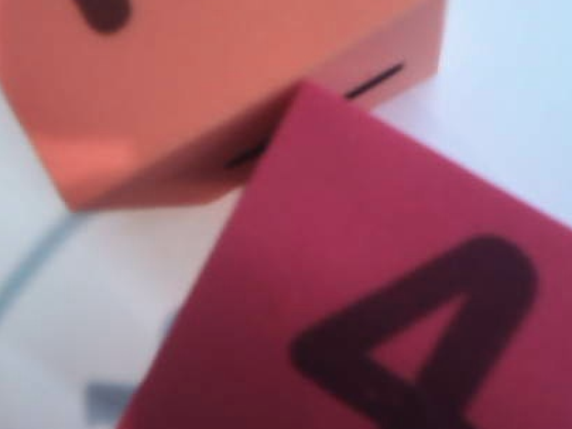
How far are the spot at x=507, y=278 and the spot at x=243, y=37 from each other (inches)? Format: JSON
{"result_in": 1.5}
Who's farther from the camera here, the spot at x=243, y=37 or the spot at x=17, y=263? Format: JSON
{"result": "spot at x=17, y=263"}
Looking at this photo, what's the depth of the spot at x=397, y=225 (inches)? Format: JSON
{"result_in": 2.7}
In three-dimensional space, how far apart are the spot at x=397, y=225 and the spot at x=158, y=24 (inches)? Format: JSON
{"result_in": 1.4}
What's the range from the camera to the spot at x=158, y=24 (inches)? Format: JSON
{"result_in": 2.9}
The spot at x=507, y=278 is how far from the camera (inches)? Format: JSON
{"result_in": 2.6}
